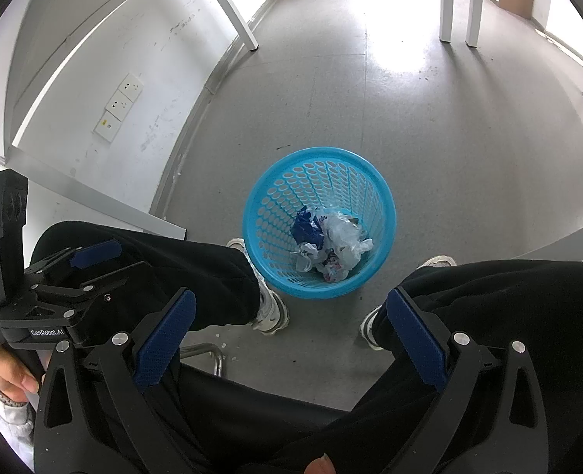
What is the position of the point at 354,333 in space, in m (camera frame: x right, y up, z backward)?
(0.157, -0.243, -0.548)

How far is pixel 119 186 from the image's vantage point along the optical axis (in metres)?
0.64

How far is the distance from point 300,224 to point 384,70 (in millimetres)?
729

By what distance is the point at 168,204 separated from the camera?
33.61 inches

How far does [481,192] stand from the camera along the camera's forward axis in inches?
20.23

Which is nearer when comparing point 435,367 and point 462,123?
point 435,367

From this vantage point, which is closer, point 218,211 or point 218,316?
point 218,316

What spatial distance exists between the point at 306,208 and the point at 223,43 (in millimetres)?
1097

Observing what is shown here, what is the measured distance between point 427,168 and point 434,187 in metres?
0.06

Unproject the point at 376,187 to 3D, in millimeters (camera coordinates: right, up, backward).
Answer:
(147, 85, -387)

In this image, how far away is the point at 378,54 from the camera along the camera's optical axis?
2.433 ft

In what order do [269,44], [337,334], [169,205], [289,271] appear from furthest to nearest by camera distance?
[269,44], [169,205], [337,334], [289,271]

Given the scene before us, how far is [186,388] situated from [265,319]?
0.34 meters

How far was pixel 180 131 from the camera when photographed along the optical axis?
857mm

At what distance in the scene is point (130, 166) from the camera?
2.185 feet

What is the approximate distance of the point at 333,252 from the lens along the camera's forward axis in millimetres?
534

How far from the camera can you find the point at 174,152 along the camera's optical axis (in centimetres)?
84.5

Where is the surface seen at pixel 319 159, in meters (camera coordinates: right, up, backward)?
(0.055, 0.149, -0.438)

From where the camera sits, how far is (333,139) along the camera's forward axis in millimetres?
703

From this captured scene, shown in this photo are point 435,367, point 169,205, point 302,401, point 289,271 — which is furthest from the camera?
point 169,205

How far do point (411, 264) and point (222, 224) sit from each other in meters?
0.57

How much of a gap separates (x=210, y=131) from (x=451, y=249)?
972 mm

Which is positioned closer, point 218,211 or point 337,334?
point 337,334
